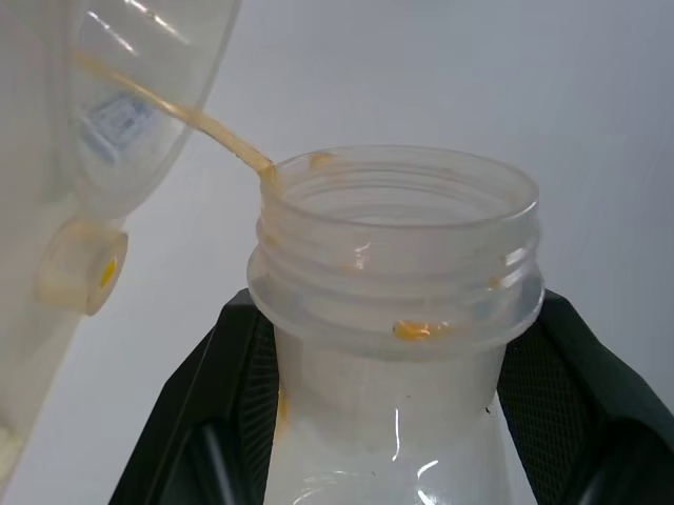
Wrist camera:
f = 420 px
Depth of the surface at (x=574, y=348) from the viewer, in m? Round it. around 0.07m
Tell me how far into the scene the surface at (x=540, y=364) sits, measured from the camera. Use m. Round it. around 0.07m
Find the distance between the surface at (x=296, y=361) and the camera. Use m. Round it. around 0.07m
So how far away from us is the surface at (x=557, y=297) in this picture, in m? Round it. around 0.08m
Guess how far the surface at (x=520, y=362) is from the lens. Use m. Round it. around 0.08m
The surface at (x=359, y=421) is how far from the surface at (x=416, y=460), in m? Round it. around 0.02m
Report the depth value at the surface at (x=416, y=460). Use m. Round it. around 0.09m
